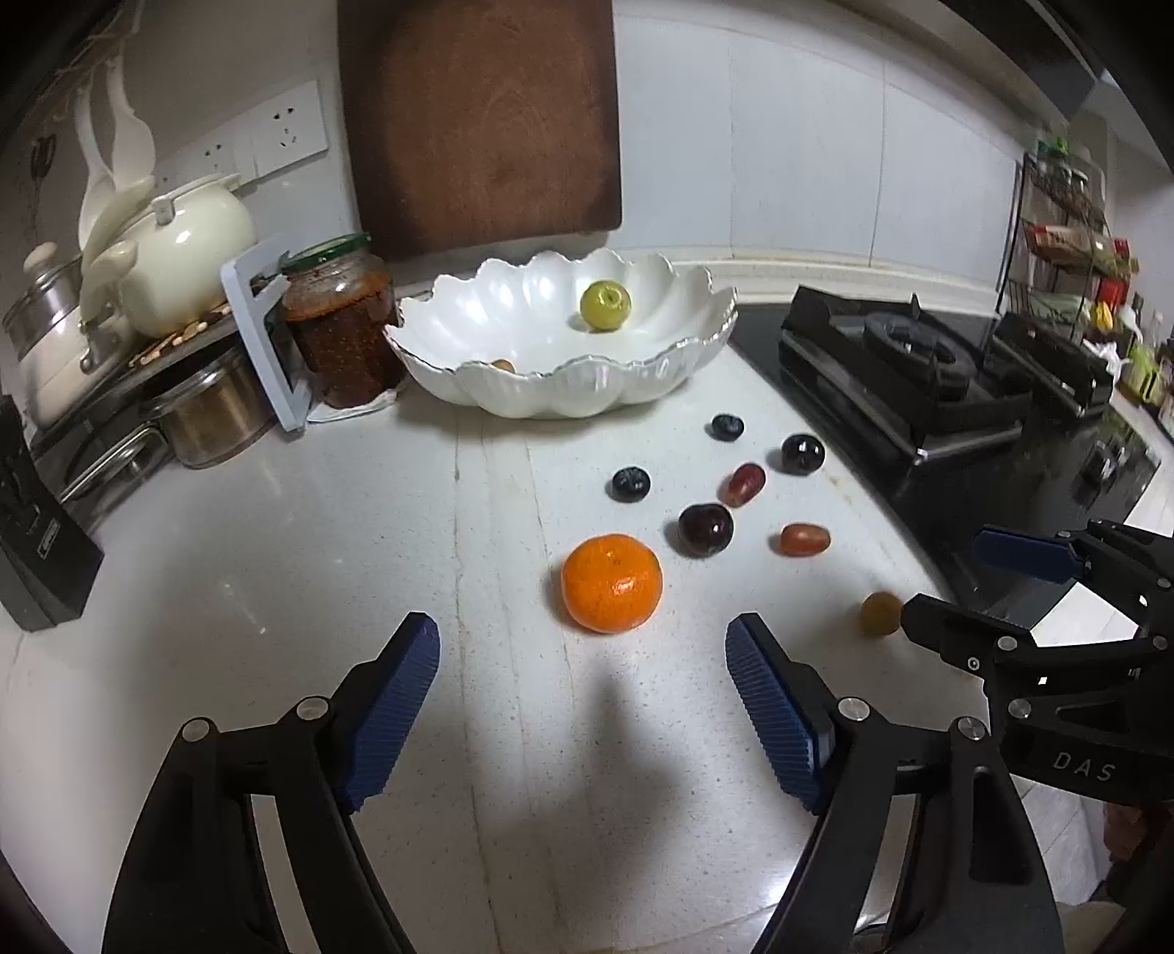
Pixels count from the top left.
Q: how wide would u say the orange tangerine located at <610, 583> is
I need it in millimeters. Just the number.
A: 44
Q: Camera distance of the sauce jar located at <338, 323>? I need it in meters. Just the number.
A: 0.301
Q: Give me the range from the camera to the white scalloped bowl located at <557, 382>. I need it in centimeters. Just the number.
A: 25.0
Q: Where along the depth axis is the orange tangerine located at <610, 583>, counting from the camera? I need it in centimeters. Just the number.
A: 18.4
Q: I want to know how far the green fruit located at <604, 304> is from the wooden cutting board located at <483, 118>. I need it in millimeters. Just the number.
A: 229
